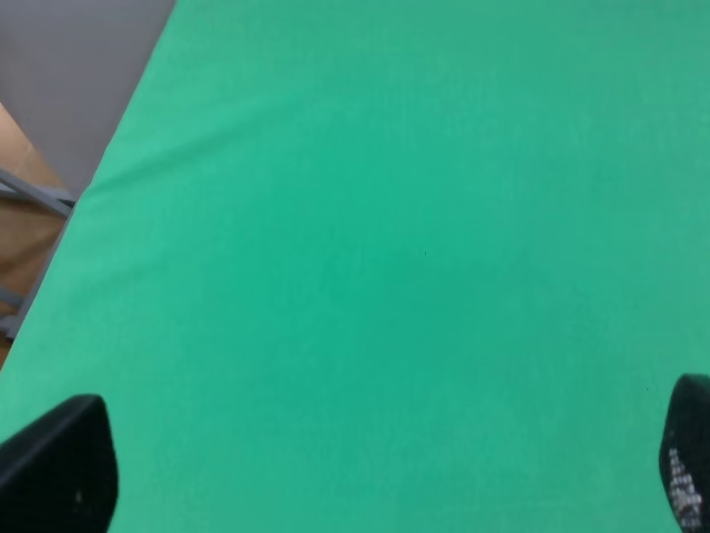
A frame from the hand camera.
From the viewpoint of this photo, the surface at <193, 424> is 36.3 cm away.
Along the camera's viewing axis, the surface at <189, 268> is 41.5 cm out.
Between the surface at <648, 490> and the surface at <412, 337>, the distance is 13.9 cm.
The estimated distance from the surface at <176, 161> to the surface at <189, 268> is 8.7 cm.
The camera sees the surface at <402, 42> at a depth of 50.2 cm.
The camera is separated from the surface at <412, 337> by 38.0 cm.
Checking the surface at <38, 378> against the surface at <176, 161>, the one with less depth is the surface at <38, 378>.
